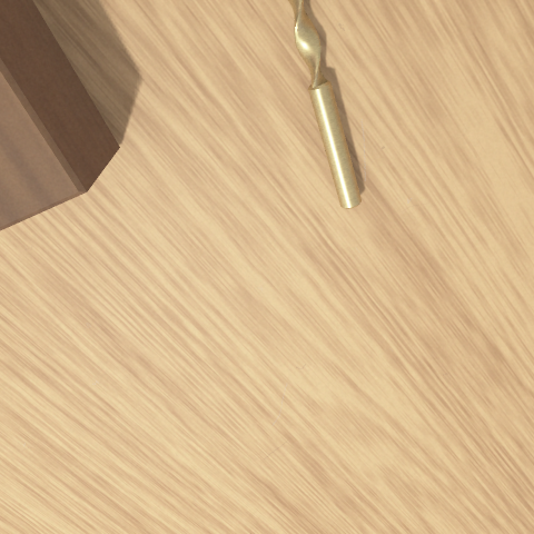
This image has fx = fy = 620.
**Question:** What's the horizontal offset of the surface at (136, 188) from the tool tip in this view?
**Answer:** left by 5.0 cm

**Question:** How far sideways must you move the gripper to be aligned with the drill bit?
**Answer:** right by 1.1 cm

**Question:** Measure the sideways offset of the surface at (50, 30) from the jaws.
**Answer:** left by 6.9 cm

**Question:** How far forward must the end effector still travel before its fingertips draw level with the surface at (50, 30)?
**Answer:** ~11.6 cm

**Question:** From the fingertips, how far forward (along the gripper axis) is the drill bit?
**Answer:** ~10.9 cm

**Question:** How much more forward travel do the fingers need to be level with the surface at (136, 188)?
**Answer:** ~11.7 cm

